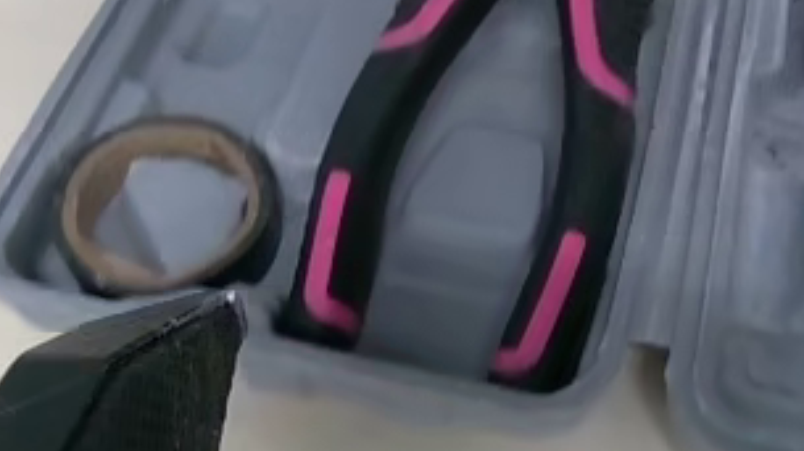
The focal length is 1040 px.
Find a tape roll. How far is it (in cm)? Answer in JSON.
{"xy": [98, 170], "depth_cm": 20.2}
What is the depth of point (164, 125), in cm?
20.7
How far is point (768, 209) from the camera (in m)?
0.205
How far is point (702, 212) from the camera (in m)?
0.196
